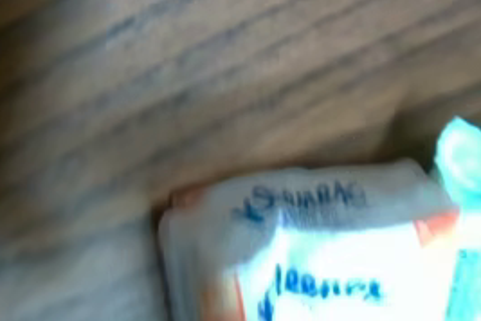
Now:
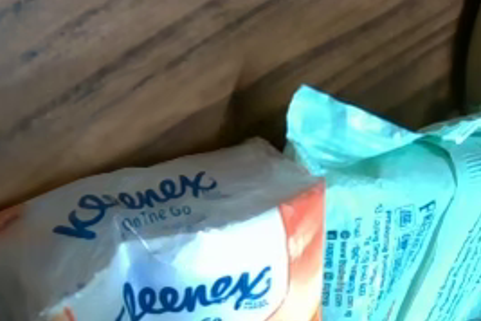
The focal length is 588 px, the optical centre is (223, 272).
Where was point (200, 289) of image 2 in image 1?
[336, 281]
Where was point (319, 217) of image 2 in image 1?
[451, 237]
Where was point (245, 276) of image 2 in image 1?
[376, 277]
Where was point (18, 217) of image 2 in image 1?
[202, 197]
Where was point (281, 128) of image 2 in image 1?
[431, 153]
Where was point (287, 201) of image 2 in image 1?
[423, 218]
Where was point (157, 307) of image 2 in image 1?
[297, 288]
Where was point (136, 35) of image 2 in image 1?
[317, 61]
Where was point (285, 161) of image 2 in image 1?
[429, 182]
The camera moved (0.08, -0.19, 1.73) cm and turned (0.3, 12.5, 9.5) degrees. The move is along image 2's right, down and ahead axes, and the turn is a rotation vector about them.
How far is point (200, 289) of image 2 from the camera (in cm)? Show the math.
Match in image 1: (336, 281)
Lens distortion: small
With the camera's turn undone = (336, 281) rotated by (-0.3, -12.5, -9.5) degrees = (207, 276)
Disparity in y = 276 - 289 = -13 px
Pixels from centre = 276 - 272 = 4 px
Depth = (focal length * move down - pixels from centre * move ahead) / disparity = (588 * (-0.19) - 4 * 1.73) / (-13) = (-111.72 - 6.92) / (-13) = -118.64 / (-13) = 9.1 cm
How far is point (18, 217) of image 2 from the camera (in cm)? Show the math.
Match in image 1: (202, 197)
Lens distortion: small
With the camera's turn undone = (202, 197) rotated by (-0.3, -12.5, -9.5) degrees = (59, 213)
Disparity in x = 59 - 18 = 41 px
Pixels from centre = 59 - 223 = -164 px
Depth = (focal length * move right - pixels from centre * move ahead) / disparity = (588 * 0.08 - (-164) * 1.73) / 41 = (47.04 - (-283.72)) / 41 = 330.76 / 41 = 8.1 cm
